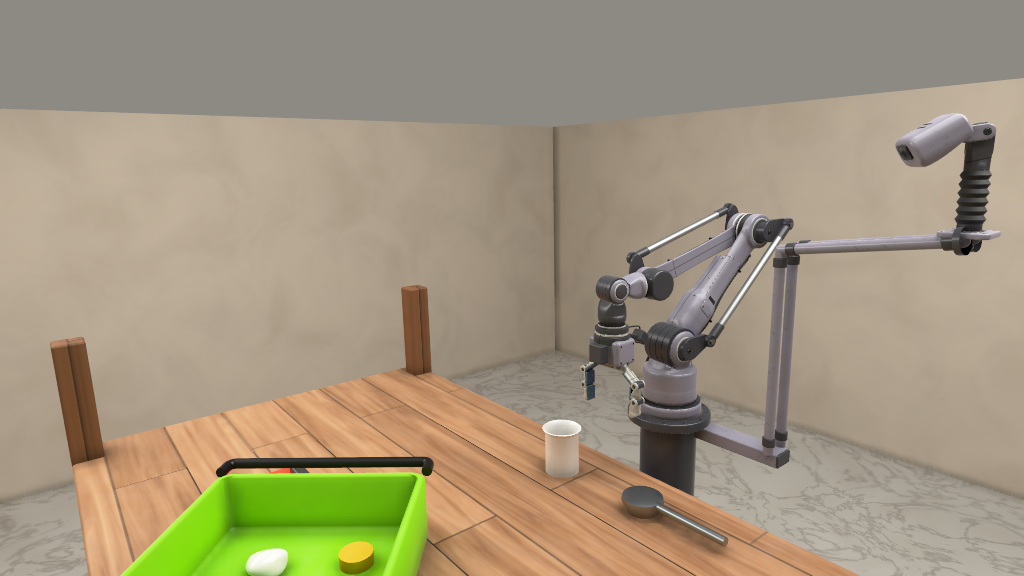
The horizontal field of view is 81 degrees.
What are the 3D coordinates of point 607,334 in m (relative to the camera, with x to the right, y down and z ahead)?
(0.179, 0.087, 1.121)

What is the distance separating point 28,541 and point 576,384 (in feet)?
9.344

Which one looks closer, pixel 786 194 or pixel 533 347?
pixel 786 194

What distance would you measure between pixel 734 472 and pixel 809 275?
108.1cm

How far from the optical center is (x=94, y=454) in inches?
51.62

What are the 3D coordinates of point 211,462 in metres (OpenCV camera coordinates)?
(-0.646, 0.375, 1.285)

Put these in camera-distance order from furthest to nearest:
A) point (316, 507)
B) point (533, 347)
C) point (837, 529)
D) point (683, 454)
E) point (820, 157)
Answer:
point (533, 347)
point (820, 157)
point (837, 529)
point (683, 454)
point (316, 507)

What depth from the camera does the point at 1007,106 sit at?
2.355m

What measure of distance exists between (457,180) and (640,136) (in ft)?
3.942

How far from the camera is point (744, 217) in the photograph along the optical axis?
1.280 m

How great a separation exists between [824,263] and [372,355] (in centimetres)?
258.4

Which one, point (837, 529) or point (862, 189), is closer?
point (837, 529)

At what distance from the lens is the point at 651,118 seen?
3.687 metres

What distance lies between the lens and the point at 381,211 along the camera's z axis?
360.4cm

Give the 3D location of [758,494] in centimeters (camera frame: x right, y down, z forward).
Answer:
(106.4, 89.2, 258.2)

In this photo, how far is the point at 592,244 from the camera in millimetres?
4231

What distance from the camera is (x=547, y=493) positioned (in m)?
1.130

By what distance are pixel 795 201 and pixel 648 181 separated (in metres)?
0.951

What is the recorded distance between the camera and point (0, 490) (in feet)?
8.695

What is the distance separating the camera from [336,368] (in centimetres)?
356.2

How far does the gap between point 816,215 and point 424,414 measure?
2.386 metres

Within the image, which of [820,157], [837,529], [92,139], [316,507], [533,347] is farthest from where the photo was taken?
[533,347]

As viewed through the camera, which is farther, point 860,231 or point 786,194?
point 786,194
